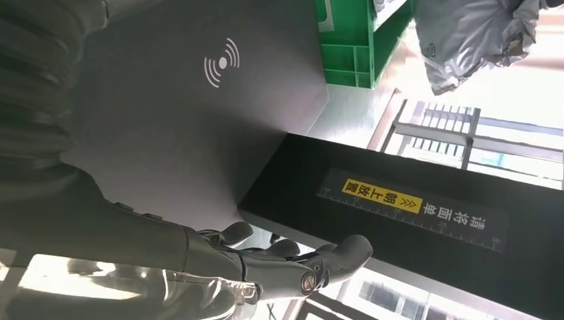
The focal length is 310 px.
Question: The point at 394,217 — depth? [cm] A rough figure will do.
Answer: Around 35 centimetres

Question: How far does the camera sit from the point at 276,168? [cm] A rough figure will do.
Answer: Around 44 centimetres

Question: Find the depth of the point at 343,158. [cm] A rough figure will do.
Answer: Around 42 centimetres

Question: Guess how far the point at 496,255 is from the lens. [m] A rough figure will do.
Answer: Around 0.29 metres

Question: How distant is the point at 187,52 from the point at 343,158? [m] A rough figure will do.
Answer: Around 0.23 metres

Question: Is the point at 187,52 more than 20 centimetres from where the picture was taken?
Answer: Yes

